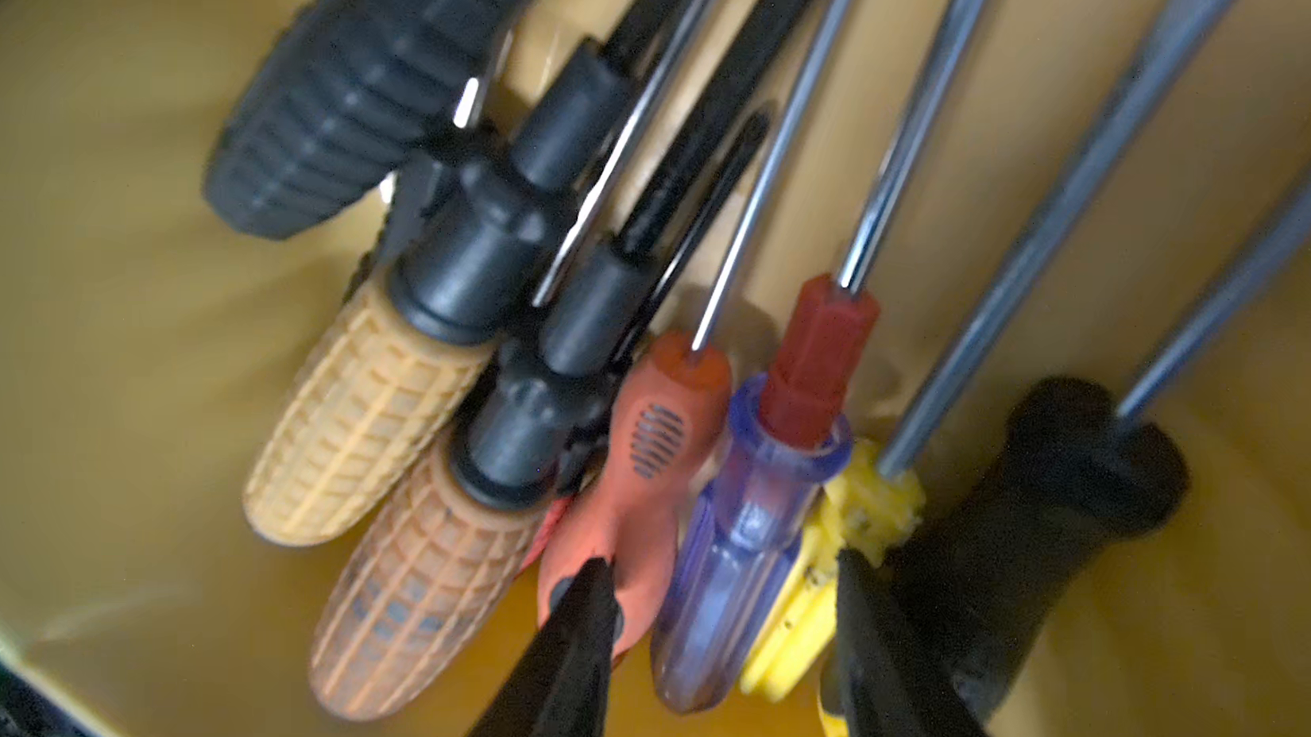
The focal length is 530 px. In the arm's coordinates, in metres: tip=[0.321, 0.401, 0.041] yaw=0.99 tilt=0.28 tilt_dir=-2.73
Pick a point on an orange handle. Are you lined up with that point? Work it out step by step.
Orange handle: at (427, 576)
Spot straight below the gripper: (720, 575)
Offset right in the picture: about -0.048 m
Offset up in the picture: about 0.007 m
Picture right, in the arm's axes = (cos(yaw), sin(yaw)) = (cos(0.99), sin(0.99)) = (0.549, 0.836)
Picture up, in the arm's axes = (-sin(yaw), cos(yaw)) = (-0.836, 0.549)
Move = offset right * picture right + offset up * picture up = -0.048 * (0.549, 0.836) + 0.007 * (-0.836, 0.549) = (-0.032, -0.036) m
Target = tip + move = (0.321, 0.401) + (-0.032, -0.036) = (0.289, 0.365) m
Distance to move = sqrt((-0.032)^2 + (-0.036)^2) = 0.048 m
Lined up (within 0.02 m)? 0.048 >= 0.02, so no
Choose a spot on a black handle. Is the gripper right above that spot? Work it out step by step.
Black handle: at (369, 67)
Spot straight below the gripper: (720, 575)
Offset right in the picture: about -0.045 m
Offset up in the picture: about 0.084 m
Picture right, in the arm's axes = (cos(yaw), sin(yaw)) = (cos(0.99), sin(0.99)) = (0.549, 0.836)
Picture up, in the arm's axes = (-sin(yaw), cos(yaw)) = (-0.836, 0.549)
Move = offset right * picture right + offset up * picture up = -0.045 * (0.549, 0.836) + 0.084 * (-0.836, 0.549) = (-0.095, 0.008) m
Target = tip + move = (0.321, 0.401) + (-0.095, 0.008) = (0.226, 0.409) m
Distance to move = sqrt((-0.095)^2 + 0.008^2) = 0.095 m
Lined up (within 0.02 m)? 0.095 >= 0.02, so no
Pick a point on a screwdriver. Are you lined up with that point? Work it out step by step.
Screwdriver: at (390, 371)
Spot straight below the gripper: (720, 575)
Offset right in the picture: about -0.051 m
Offset up in the picture: about 0.042 m
Picture right, in the arm's axes = (cos(yaw), sin(yaw)) = (cos(0.99), sin(0.99)) = (0.549, 0.836)
Picture up, in the arm's axes = (-sin(yaw), cos(yaw)) = (-0.836, 0.549)
Move = offset right * picture right + offset up * picture up = -0.051 * (0.549, 0.836) + 0.042 * (-0.836, 0.549) = (-0.063, -0.020) m
Target = tip + move = (0.321, 0.401) + (-0.063, -0.020) = (0.258, 0.381) m
Distance to move = sqrt((-0.063)^2 + (-0.020)^2) = 0.066 m
Lined up (within 0.02 m)? 0.066 >= 0.02, so no
